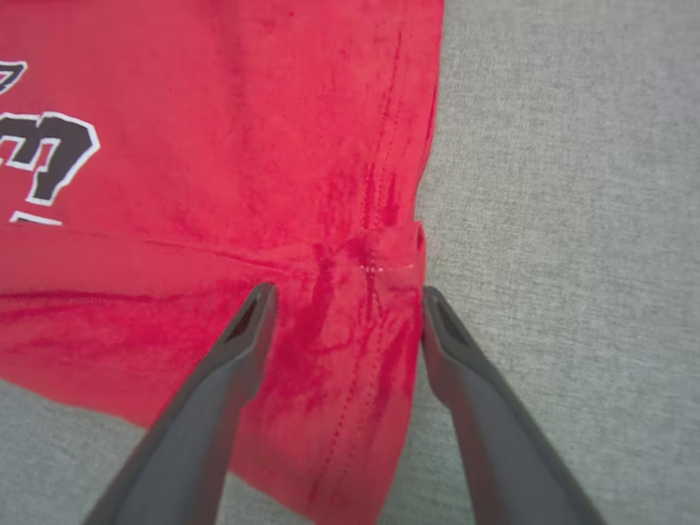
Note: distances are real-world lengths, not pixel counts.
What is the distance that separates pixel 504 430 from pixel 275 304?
6.3cm

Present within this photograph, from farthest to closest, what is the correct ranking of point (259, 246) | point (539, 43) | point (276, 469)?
point (539, 43)
point (259, 246)
point (276, 469)

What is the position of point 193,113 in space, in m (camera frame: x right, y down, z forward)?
(-0.069, -0.066, 0.154)

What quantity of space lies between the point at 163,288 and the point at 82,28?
6.84 inches

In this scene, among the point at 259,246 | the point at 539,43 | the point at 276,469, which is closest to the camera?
the point at 276,469

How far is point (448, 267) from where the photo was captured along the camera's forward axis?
4.94 inches

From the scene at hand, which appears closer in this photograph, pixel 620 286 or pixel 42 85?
pixel 620 286

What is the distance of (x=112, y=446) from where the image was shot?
0.12m

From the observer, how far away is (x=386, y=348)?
0.12 m

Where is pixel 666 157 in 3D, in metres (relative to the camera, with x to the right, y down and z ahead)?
(0.116, -0.038, 0.132)

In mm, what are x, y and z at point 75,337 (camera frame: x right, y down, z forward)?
(-104, 29, 128)

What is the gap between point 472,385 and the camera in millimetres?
75

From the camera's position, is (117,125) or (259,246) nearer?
(259,246)

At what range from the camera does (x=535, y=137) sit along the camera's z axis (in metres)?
0.14

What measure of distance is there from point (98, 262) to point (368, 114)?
0.397 ft

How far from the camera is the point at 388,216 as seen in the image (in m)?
0.13

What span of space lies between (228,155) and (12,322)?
0.11 m

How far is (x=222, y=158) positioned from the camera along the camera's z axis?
144mm

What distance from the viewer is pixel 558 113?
141mm

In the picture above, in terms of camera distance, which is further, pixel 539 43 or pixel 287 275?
pixel 539 43

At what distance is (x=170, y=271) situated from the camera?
0.13 m

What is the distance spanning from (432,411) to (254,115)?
13.2 centimetres

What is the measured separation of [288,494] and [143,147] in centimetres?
14.7
